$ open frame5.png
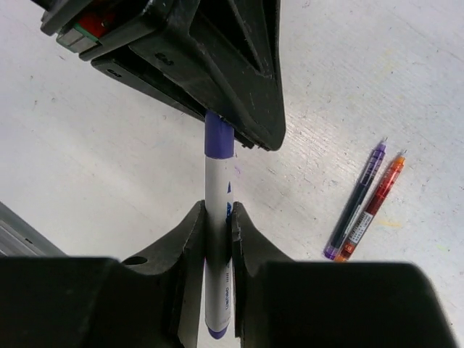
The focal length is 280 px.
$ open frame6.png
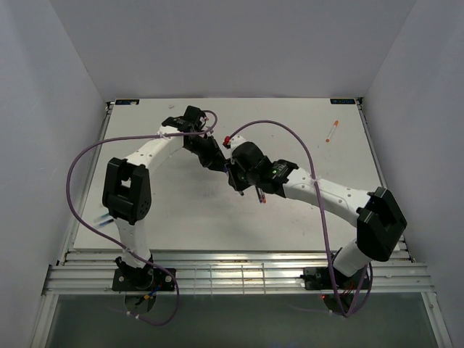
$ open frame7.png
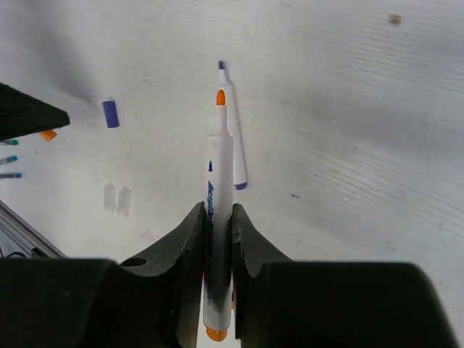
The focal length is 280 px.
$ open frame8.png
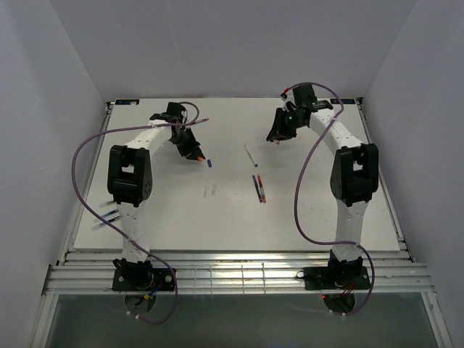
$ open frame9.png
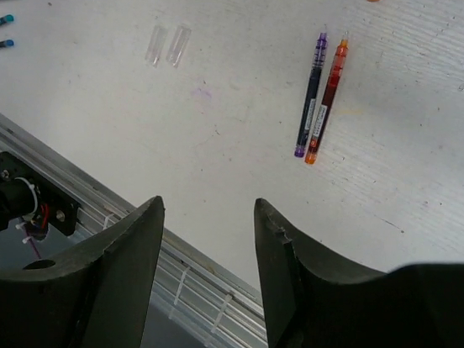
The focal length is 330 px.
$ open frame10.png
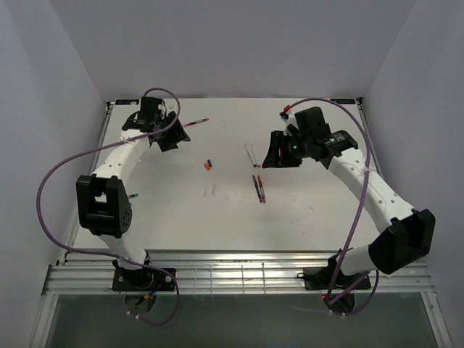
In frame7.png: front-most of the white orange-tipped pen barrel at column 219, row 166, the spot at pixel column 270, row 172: The white orange-tipped pen barrel at column 219, row 166.
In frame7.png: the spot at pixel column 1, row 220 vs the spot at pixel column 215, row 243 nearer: The spot at pixel column 215, row 243.
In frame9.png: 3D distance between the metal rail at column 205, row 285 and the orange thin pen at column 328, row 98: 29.0 centimeters.
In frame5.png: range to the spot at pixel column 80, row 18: 7.7 centimeters.
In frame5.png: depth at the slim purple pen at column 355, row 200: 26.2 centimeters.
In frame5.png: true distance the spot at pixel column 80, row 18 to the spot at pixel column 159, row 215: 23.4 centimeters.
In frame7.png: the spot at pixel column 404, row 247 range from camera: 20.9 centimeters.
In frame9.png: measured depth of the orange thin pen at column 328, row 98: 29.9 centimeters.
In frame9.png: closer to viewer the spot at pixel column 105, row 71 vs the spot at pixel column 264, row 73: The spot at pixel column 264, row 73.
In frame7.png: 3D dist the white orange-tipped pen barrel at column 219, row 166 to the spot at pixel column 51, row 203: 50.4 centimeters.
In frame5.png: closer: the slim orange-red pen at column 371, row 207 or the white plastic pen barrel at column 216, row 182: The white plastic pen barrel.
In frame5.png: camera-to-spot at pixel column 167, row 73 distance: 8.6 centimeters.
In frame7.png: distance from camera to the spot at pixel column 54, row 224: 53.7 centimeters.
